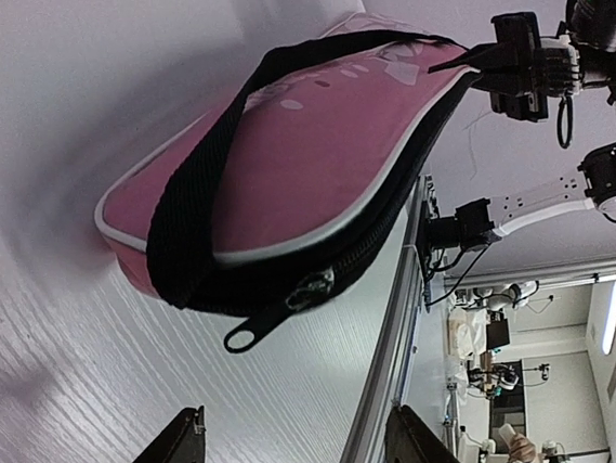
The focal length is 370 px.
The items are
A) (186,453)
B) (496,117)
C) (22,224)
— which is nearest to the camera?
(186,453)

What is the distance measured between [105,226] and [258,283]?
61 mm

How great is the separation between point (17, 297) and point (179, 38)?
0.15m

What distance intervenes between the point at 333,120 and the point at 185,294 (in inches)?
4.08

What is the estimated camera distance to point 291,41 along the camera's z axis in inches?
12.23

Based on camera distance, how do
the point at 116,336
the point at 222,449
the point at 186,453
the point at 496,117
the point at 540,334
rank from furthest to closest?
the point at 540,334 → the point at 496,117 → the point at 222,449 → the point at 116,336 → the point at 186,453

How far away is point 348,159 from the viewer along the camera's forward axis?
0.13 meters

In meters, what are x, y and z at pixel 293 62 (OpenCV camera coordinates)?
(-0.009, -0.109, 0.221)

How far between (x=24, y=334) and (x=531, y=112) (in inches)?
15.22

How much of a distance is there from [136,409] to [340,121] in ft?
0.49

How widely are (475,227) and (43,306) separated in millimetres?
665

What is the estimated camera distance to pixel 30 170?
0.10 meters

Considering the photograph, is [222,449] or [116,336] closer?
[116,336]

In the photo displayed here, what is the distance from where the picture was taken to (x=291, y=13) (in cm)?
32.3

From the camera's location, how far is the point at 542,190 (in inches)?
21.38

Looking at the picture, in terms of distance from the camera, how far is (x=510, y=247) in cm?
87.6

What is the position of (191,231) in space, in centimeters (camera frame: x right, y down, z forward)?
(-3.2, 0.0, 9.9)

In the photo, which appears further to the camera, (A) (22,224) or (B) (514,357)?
(B) (514,357)

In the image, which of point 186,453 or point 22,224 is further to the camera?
point 22,224

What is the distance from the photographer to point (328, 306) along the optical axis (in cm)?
30.0

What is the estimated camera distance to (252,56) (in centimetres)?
24.6

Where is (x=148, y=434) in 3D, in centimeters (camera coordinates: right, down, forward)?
(-6.5, 8.4, 12.7)

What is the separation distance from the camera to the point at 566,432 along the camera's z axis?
10.943 ft
